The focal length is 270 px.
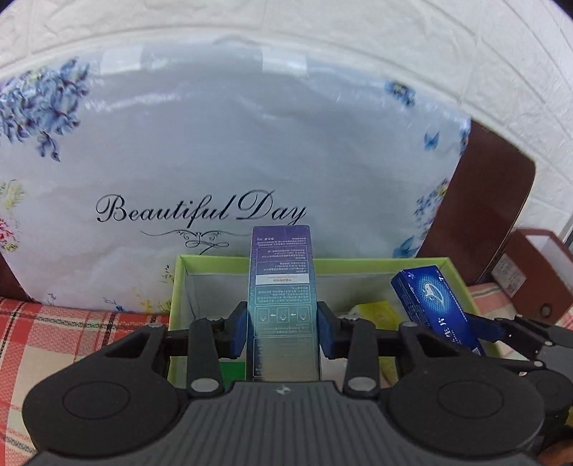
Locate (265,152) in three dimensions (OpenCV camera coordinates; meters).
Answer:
(-0.012, -0.063, 0.179)

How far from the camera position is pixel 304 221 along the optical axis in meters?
0.22

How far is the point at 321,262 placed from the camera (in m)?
0.23

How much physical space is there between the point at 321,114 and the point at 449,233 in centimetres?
22.5

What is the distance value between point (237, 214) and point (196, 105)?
0.09m

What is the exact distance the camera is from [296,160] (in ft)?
0.61

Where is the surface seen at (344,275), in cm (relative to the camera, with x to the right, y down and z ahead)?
(5.8, 3.1, 24.5)

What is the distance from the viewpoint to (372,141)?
0.616ft

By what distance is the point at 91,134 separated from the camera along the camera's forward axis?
0.451ft

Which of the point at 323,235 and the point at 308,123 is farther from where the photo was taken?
the point at 323,235

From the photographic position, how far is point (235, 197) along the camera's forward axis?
0.640 ft

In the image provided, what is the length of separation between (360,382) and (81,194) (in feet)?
0.71

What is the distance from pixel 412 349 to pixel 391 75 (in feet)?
0.65

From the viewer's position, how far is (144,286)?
240 millimetres

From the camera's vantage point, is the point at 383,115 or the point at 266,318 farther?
the point at 383,115

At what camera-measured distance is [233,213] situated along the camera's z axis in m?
0.20

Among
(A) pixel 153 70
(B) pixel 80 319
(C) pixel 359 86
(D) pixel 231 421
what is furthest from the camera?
(B) pixel 80 319

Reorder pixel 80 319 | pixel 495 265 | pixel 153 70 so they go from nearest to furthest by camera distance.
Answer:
pixel 153 70 → pixel 80 319 → pixel 495 265

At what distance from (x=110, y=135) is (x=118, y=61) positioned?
52mm

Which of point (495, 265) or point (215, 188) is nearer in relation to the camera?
point (215, 188)

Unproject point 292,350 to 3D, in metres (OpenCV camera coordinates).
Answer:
(0.005, 0.052, 0.120)

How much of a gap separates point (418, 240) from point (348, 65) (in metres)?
0.20

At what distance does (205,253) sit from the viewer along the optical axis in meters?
0.23
